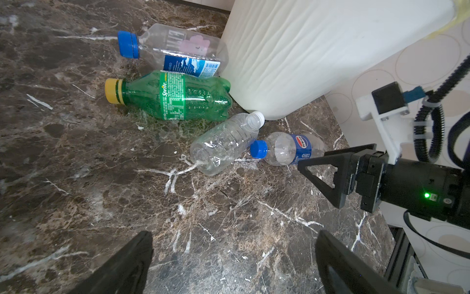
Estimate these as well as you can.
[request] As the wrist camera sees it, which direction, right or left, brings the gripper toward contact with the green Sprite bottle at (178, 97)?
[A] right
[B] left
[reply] B
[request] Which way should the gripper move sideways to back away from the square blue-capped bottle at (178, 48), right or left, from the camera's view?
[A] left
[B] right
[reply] B
